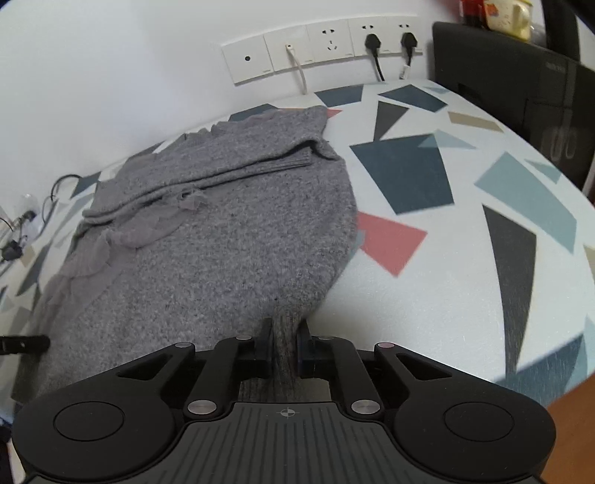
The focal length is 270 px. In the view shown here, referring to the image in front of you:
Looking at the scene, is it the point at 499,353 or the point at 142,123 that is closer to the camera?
the point at 499,353

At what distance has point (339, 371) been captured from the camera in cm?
7.3

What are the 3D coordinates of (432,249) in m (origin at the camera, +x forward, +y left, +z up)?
(0.192, -0.114, 0.007)

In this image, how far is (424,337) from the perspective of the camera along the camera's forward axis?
151 millimetres

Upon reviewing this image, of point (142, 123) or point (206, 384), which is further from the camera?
point (142, 123)

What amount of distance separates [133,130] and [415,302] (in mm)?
660

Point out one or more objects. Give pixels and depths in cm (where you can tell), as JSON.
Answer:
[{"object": "black chair", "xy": [521, 82]}, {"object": "wall socket strip", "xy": [324, 48], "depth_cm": 44.1}, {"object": "tablecloth", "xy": [428, 223], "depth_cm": 20.9}]

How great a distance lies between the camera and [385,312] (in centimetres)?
16.9

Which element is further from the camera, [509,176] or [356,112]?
[356,112]

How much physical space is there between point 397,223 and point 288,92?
0.444 m

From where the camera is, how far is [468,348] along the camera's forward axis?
13.6cm

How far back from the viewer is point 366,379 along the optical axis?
0.067 metres

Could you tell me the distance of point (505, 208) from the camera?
0.197 meters

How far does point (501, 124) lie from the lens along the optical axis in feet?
0.955

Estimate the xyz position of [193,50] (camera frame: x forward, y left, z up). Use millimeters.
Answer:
(424, 183, 421)

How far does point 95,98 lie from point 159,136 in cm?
20.2

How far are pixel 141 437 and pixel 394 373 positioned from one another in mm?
67

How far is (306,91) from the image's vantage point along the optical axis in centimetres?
50.6
